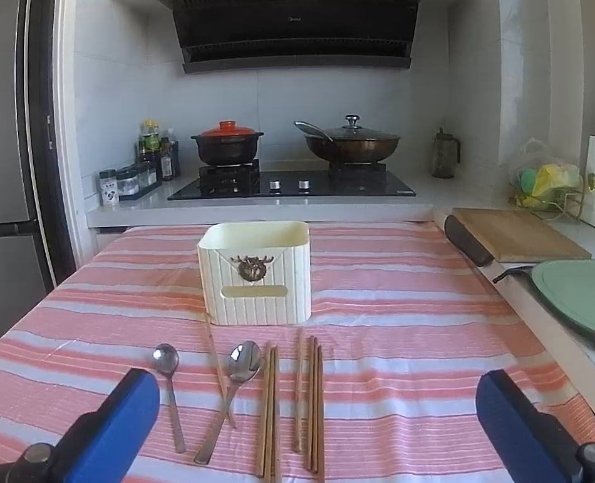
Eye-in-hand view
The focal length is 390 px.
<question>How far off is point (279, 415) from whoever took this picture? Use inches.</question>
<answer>~15.3 in.</answer>
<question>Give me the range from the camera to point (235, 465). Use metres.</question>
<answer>~0.321 m.</answer>
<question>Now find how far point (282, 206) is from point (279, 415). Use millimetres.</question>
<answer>~704 mm.</answer>
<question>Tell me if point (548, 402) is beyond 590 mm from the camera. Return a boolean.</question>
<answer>False</answer>
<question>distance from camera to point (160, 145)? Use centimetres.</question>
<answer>~144.2 cm.</answer>
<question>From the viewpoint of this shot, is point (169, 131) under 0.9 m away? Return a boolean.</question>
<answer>False</answer>
